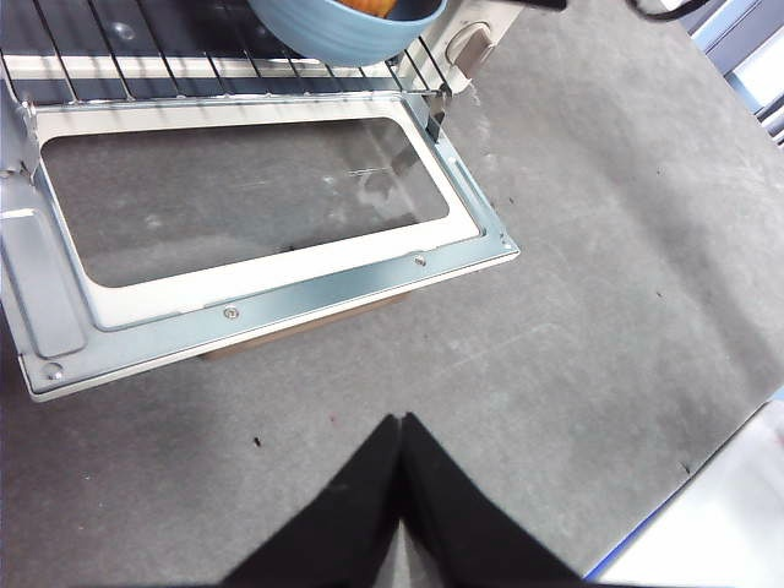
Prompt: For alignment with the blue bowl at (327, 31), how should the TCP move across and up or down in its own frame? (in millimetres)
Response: 37 mm left / 96 mm up

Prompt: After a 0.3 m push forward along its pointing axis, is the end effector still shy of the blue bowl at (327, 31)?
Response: No

